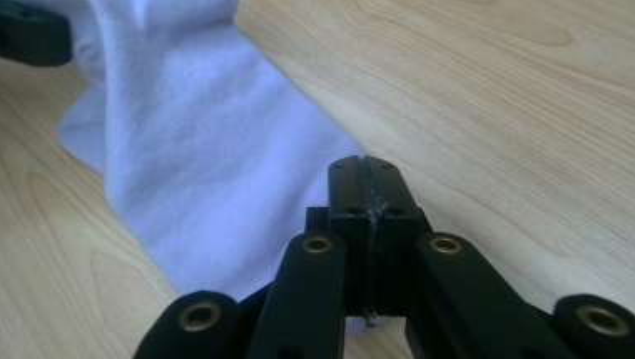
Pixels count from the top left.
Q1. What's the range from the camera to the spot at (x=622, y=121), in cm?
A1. 15.4

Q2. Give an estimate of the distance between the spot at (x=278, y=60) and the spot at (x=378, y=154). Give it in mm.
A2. 74

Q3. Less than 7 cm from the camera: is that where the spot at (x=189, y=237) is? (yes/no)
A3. No.

